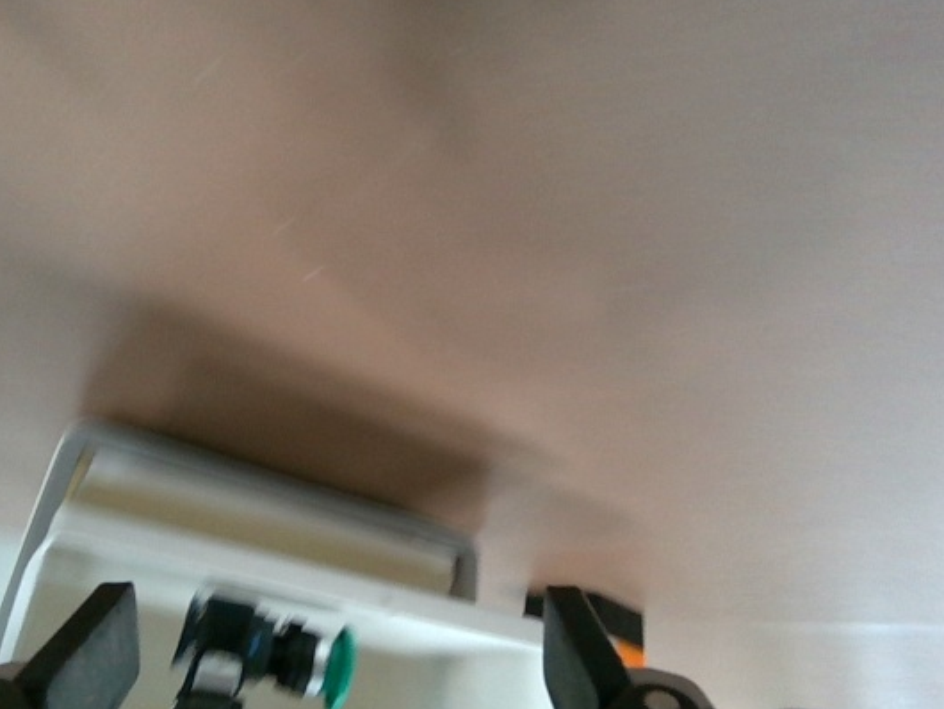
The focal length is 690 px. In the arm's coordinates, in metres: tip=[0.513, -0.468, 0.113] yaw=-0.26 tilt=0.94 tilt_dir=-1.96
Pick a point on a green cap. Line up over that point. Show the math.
Green cap: pixel (339, 668)
Going straight down, the gripper lands at: (410, 242)
Error right in the picture ≈ -0.020 m
Error up in the picture ≈ -0.224 m
Picture right, in the arm's axes = (cos(yaw), sin(yaw)) = (cos(-0.26), sin(-0.26)) = (0.966, -0.257)
Picture up, in the arm's axes = (-sin(yaw), cos(yaw)) = (0.257, 0.966)
Move = error right × picture right + error up × picture up = -0.020 × (0.966, -0.257) + (-0.224) × (0.257, 0.966) = (-0.077, -0.211) m
New position = tip + move = (0.513, -0.468) + (-0.077, -0.211) = (0.436, -0.679) m
Distance to move = √((-0.077)² + (-0.211)²) = 0.225 m
Lined up before moving (within 0.02 m)? 0.225 ≥ 0.02, so no
